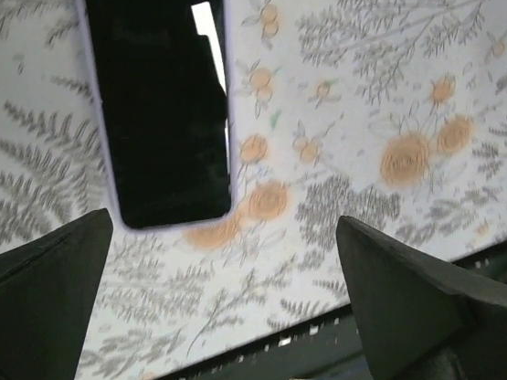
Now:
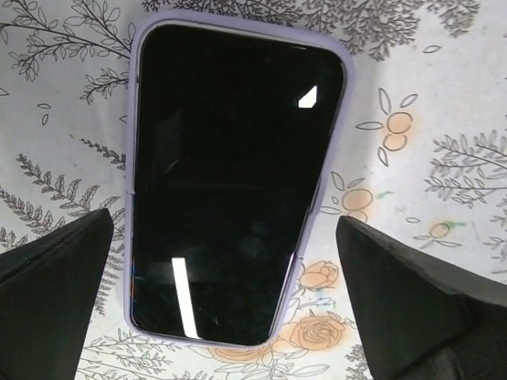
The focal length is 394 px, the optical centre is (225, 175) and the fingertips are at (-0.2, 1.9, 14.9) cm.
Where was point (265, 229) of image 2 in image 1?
[202, 114]
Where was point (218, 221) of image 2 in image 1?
[167, 112]
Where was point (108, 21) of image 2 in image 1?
out of view
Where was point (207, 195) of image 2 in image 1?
[155, 92]
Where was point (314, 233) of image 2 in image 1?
[238, 112]
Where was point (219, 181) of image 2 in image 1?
[160, 78]
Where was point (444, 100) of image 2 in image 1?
out of view
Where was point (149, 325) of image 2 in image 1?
[137, 223]
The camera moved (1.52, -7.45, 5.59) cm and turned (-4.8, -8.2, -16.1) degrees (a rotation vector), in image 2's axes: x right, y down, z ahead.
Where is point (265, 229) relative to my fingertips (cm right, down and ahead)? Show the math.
Same point in image 1: (202, 114)
Lens distortion: small
Corrected for the turn = (202, 114) rotated by (4.8, 8.2, 16.1) degrees = (281, 84)
Disparity in y = 84 - 229 = -145 px
Pixels from centre = 84 - 175 = -91 px
Depth = (focal length * move down - pixels from centre * move ahead) / disparity = (394 * (-7.45) - (-91) * 5.59) / (-145) = (-2935.3 - (-508.69)) / (-145) = -2426.61 / (-145) = 16.7 cm
Right of the camera = (x - centre x) * depth / focal length = (265 - 225) * 16.7 / 394 = 1.7 cm
Down from the camera = (y - centre y) * depth / focal length = (229 - 175) * 16.7 / 394 = 2.3 cm
Offset = (right, down, depth) - fingertips = (1.7, 2.3, 16.7) - (-0.2, 1.9, 14.9) = (1.9, 0.4, 1.8) cm
Between the fingers? maybe
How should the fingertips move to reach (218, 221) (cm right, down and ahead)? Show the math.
Same point in image 1: (167, 112)
Lens distortion: small
Corrected for the turn = (167, 112) rotated by (4.8, 8.2, 16.1) degrees = (247, 73)
Disparity in y = 73 - 221 = -148 px
Pixels from centre = 73 - 175 = -102 px
Depth = (focal length * move down - pixels from centre * move ahead) / disparity = (394 * (-7.45) - (-102) * 5.59) / (-148) = (-2935.3 - (-570.18)) / (-148) = -2365.12 / (-148) = 16.0 cm
Right of the camera = (x - centre x) * depth / focal length = (218 - 225) * 16.0 / 394 = -0.3 cm
Down from the camera = (y - centre y) * depth / focal length = (221 - 175) * 16.0 / 394 = 1.9 cm
Offset = (right, down, depth) - fingertips = (-0.3, 1.9, 16.0) - (-0.2, 1.9, 14.9) = (-0.1, 0.0, 1.1) cm
Between the fingers? maybe
